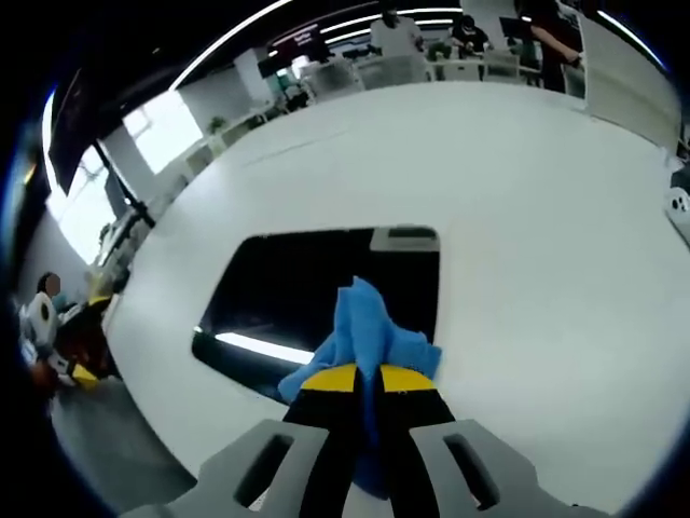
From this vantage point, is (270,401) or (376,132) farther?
(376,132)

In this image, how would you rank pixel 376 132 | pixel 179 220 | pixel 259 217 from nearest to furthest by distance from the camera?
pixel 259 217
pixel 376 132
pixel 179 220

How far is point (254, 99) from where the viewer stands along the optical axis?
4.752 meters

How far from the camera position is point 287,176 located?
0.359 metres

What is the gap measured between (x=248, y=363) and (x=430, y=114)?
0.515 meters

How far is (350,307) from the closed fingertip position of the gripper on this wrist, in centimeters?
3.4

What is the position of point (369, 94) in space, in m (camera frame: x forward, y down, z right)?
(0.697, -0.656, 0.050)

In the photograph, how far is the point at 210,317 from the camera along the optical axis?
19.9 cm

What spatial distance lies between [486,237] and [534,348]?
9.9cm

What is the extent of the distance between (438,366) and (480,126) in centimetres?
39.2

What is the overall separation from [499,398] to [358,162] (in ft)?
1.063

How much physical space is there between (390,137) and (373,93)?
571 millimetres

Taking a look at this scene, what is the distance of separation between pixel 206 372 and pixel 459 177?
0.336 m

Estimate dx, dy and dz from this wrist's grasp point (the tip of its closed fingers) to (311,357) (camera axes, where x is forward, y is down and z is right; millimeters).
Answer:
(17, 8, -42)

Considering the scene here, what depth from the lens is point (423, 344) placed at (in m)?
0.112

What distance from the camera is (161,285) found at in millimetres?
297

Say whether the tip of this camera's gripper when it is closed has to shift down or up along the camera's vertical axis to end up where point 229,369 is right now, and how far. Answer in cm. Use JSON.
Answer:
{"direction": "down", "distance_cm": 3.3}

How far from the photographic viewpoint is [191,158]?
11.080 ft

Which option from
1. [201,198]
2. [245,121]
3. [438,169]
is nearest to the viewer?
[438,169]

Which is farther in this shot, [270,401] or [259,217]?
[259,217]

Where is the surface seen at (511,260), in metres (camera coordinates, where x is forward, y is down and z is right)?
(0.149, -0.003, 0.122)

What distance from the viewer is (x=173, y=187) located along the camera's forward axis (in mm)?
3475

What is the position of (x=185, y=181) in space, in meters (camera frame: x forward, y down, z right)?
(3.719, -1.821, -3.739)

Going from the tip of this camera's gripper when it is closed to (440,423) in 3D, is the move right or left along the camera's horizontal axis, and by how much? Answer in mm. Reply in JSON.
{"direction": "right", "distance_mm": 17}

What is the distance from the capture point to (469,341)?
0.415 feet

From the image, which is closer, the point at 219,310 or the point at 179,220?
the point at 219,310

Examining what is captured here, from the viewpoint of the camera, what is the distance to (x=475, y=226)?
179mm
